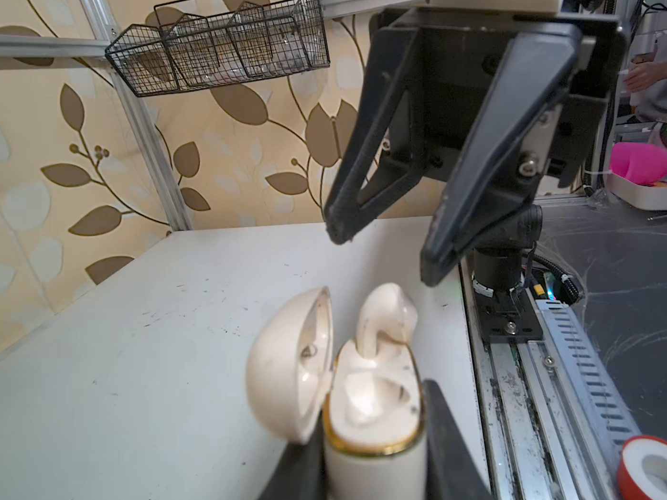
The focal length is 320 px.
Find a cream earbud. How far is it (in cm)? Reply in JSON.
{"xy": [389, 309], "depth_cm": 9.9}
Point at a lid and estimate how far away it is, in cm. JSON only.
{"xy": [287, 377], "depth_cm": 6.5}
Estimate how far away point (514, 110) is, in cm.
9.6
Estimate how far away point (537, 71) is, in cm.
9.9
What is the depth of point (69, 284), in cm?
61.6
